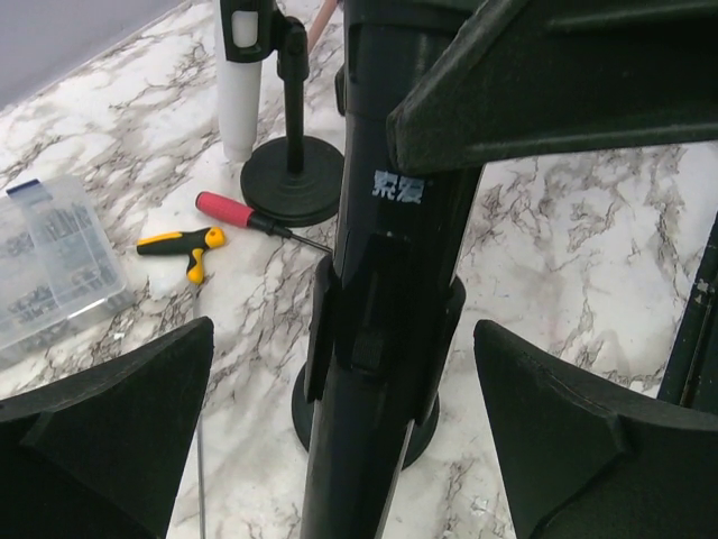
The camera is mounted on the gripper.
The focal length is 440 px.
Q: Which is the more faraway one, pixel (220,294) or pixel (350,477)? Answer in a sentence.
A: Pixel (220,294) is the more distant one.
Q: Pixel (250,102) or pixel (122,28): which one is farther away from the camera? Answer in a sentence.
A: Pixel (122,28) is the farther one.
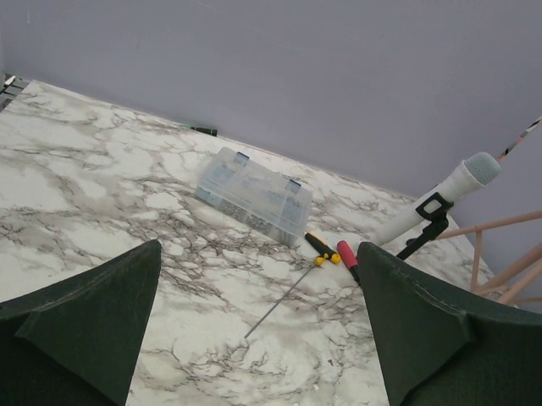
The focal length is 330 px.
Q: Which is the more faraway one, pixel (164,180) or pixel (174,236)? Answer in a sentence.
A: Pixel (164,180) is the more distant one.
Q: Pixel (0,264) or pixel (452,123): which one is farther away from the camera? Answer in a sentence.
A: Pixel (452,123) is the farther one.
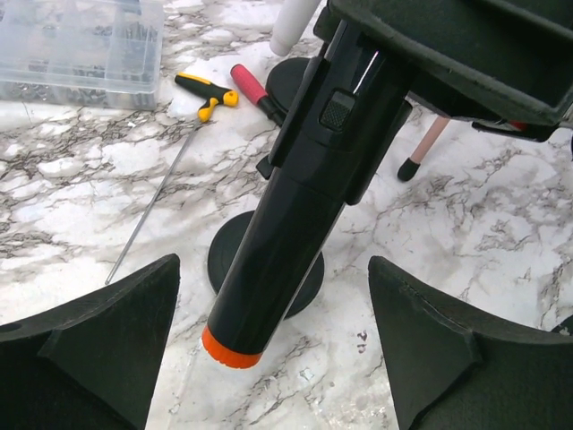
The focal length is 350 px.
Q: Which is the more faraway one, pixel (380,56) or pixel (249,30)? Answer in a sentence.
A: Pixel (249,30) is the more distant one.
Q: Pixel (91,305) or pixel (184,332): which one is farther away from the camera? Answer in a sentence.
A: Pixel (184,332) is the farther one.
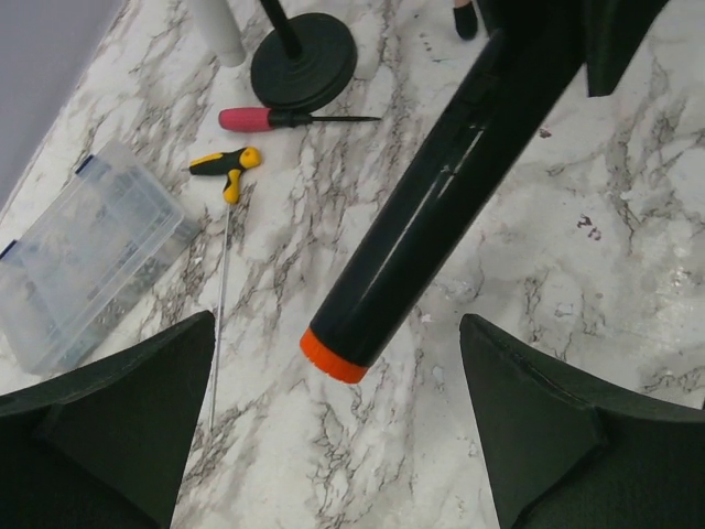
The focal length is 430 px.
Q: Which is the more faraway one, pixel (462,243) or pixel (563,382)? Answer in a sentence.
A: Pixel (462,243) is the more distant one.
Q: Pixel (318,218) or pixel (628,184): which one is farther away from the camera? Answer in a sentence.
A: Pixel (318,218) is the farther one.
